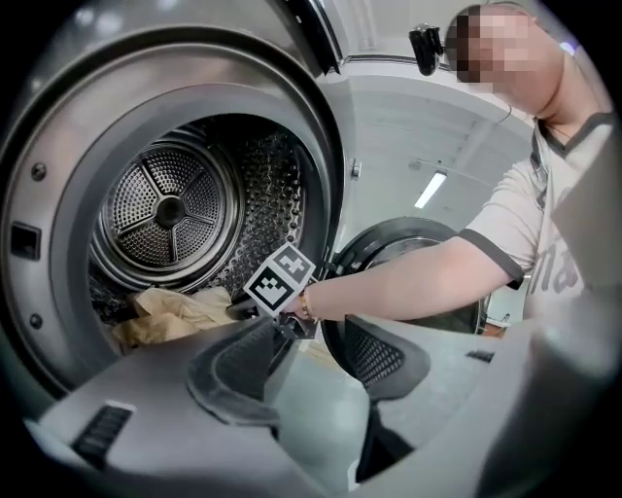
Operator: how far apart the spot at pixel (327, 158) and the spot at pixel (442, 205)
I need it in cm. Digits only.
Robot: 394.8
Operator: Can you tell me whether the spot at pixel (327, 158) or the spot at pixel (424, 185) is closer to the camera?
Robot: spot at pixel (327, 158)
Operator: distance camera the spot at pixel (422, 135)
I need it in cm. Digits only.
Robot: 146.7
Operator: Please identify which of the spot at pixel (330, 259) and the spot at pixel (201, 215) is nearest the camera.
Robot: spot at pixel (330, 259)
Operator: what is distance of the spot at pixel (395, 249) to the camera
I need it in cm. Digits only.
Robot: 31.7
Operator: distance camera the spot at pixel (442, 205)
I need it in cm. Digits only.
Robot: 263.5
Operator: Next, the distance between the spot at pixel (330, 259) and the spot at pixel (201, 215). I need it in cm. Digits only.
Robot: 49.9
